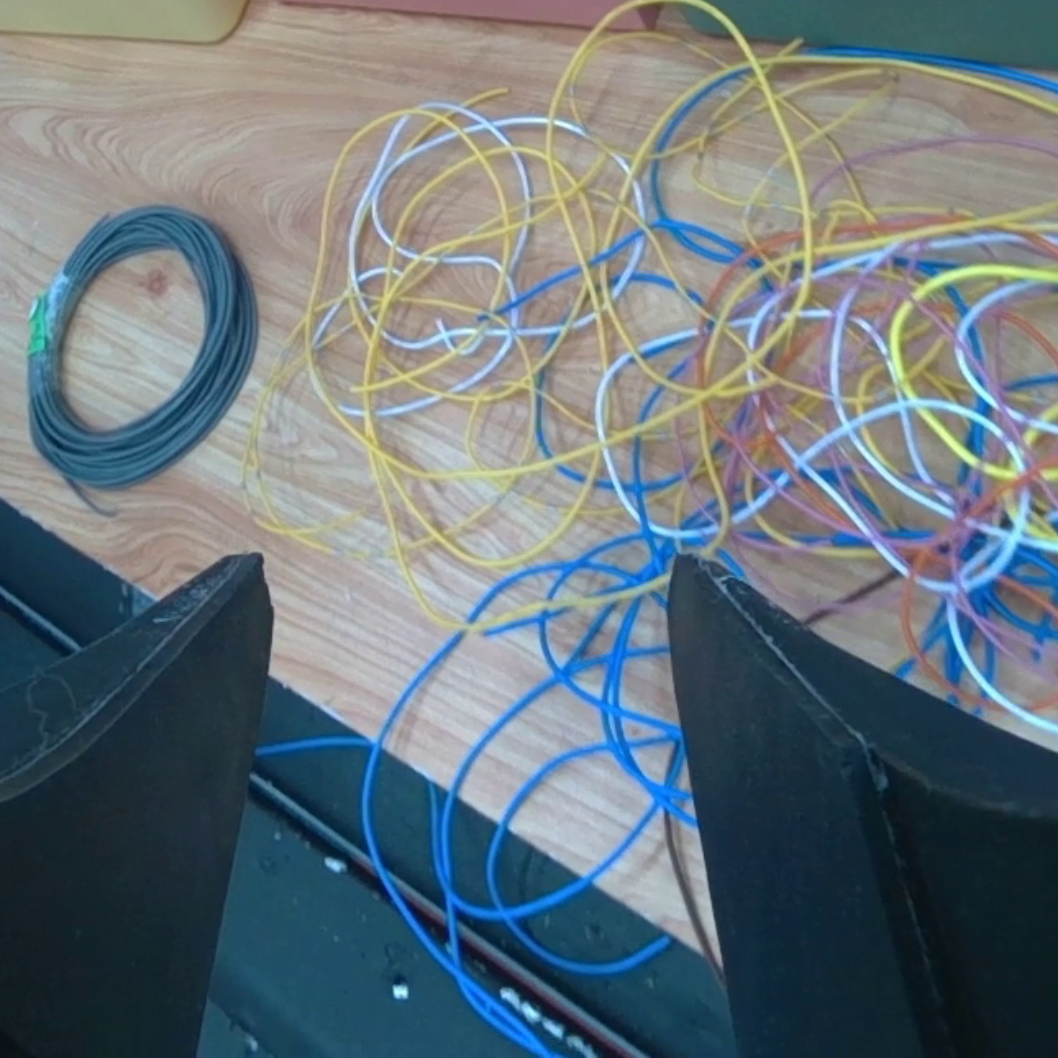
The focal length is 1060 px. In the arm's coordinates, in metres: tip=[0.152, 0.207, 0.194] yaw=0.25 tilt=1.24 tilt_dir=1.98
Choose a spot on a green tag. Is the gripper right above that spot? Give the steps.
Green tag: at (41, 327)
Going straight down, the gripper lands at: (744, 704)
Offset right in the image ~ -0.292 m
Offset up in the image ~ 0.177 m
Image right, in the arm's axes = (cos(yaw), sin(yaw)) = (cos(0.25), sin(0.25)) = (0.969, 0.247)
Image up, in the arm's axes = (-sin(yaw), cos(yaw)) = (-0.247, 0.969)
Move = offset right * image right + offset up * image up = -0.292 * (0.969, 0.247) + 0.177 * (-0.247, 0.969) = (-0.327, 0.099) m
Target = tip + move = (0.152, 0.207) + (-0.327, 0.099) = (-0.175, 0.306) m
Distance to move = sqrt((-0.327)**2 + 0.099**2) = 0.342 m
Lined up (within 0.02 m)? 0.342 >= 0.02, so no
